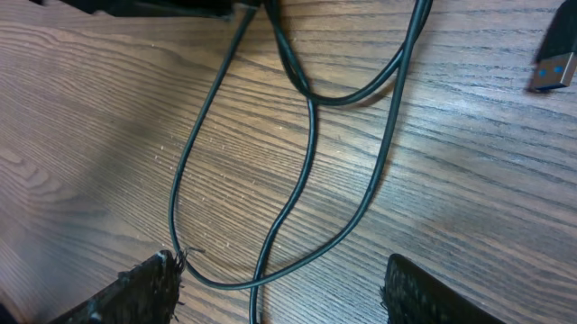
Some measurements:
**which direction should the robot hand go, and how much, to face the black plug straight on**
Move 0.11 metres right and 0.06 metres up.

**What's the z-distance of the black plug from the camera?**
The depth is 0.12 metres.

